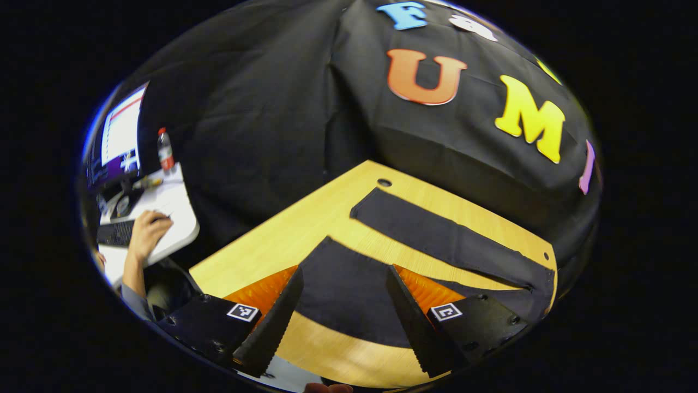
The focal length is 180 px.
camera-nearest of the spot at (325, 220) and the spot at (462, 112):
spot at (325, 220)
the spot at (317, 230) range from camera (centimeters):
34.8
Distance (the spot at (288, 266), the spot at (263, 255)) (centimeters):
5.5
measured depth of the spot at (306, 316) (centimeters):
19.8
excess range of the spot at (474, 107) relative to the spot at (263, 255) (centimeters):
12.8
